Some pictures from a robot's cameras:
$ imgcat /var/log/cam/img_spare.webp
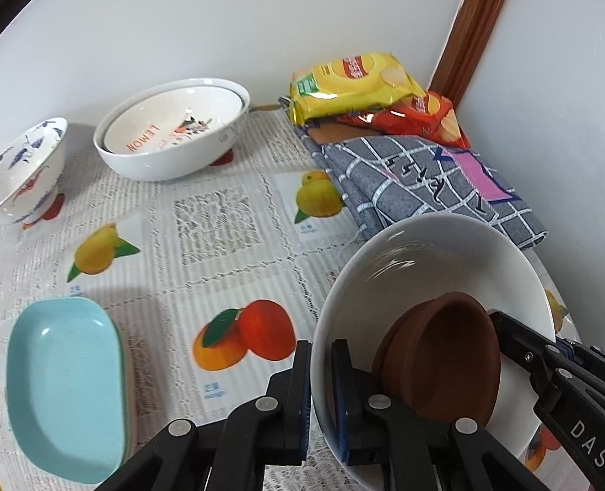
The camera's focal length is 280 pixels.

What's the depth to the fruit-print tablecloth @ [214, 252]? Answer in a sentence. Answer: Looking through the camera, the fruit-print tablecloth @ [214, 252] is about 0.252 m away.
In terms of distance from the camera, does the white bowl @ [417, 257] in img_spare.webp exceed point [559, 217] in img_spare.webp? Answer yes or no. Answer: No
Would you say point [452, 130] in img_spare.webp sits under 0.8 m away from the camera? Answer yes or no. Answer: Yes
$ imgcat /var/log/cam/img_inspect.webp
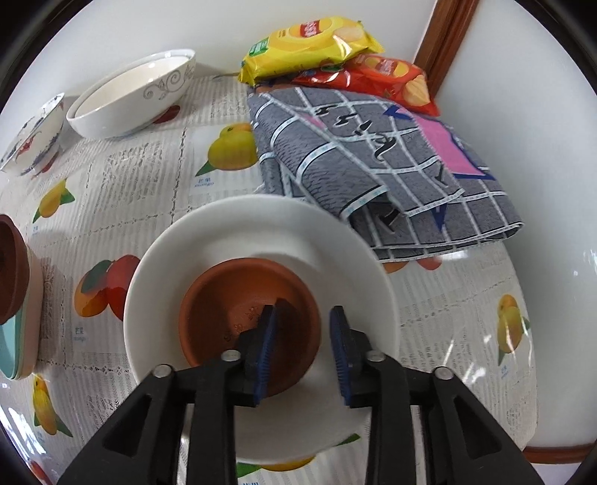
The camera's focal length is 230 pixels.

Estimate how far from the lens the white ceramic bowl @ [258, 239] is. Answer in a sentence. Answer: Looking through the camera, the white ceramic bowl @ [258, 239] is about 0.117 m away.
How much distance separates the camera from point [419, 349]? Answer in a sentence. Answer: Point [419, 349] sits 0.146 m from the camera.
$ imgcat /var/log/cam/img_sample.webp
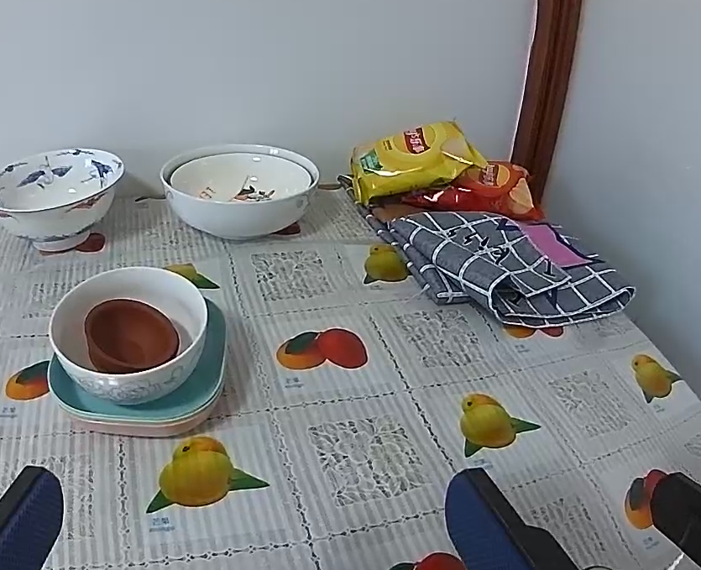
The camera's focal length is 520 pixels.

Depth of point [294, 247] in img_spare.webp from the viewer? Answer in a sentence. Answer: From where the picture was taken, point [294, 247] in img_spare.webp is about 0.265 m away.
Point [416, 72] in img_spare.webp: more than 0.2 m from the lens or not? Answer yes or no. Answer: Yes
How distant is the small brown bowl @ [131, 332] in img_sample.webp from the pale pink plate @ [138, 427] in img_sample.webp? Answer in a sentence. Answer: The segment joining the pale pink plate @ [138, 427] in img_sample.webp and the small brown bowl @ [131, 332] in img_sample.webp has a length of 0.073 m.
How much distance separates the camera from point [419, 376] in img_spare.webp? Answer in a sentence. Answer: Seen from the camera, point [419, 376] in img_spare.webp lies at a depth of 0.112 m.
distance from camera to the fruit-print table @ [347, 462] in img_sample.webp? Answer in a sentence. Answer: The depth of the fruit-print table @ [347, 462] in img_sample.webp is 0.370 m.
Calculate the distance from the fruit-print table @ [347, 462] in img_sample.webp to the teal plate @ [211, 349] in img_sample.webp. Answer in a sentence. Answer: The direct distance between the fruit-print table @ [347, 462] in img_sample.webp and the teal plate @ [211, 349] in img_sample.webp works out to 0.137 m.
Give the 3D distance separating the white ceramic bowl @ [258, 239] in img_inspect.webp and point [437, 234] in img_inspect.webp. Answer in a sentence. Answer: The distance from the white ceramic bowl @ [258, 239] in img_inspect.webp to point [437, 234] in img_inspect.webp is 0.147 m.
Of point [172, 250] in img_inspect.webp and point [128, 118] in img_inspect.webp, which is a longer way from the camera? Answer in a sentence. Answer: Of point [172, 250] in img_inspect.webp and point [128, 118] in img_inspect.webp, the more remote from the camera is point [128, 118] in img_inspect.webp.
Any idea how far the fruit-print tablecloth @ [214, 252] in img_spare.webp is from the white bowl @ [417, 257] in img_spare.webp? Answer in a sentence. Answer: Between the fruit-print tablecloth @ [214, 252] in img_spare.webp and the white bowl @ [417, 257] in img_spare.webp, the distance is 0.185 m.
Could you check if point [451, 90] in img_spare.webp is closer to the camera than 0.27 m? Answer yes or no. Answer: No
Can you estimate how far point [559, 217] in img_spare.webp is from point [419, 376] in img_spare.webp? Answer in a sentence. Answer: A string stretched from point [419, 376] in img_spare.webp to point [559, 217] in img_spare.webp would measure 0.479 m.
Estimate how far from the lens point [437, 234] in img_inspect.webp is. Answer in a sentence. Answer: The distance from the camera to point [437, 234] in img_inspect.webp is 0.170 m.
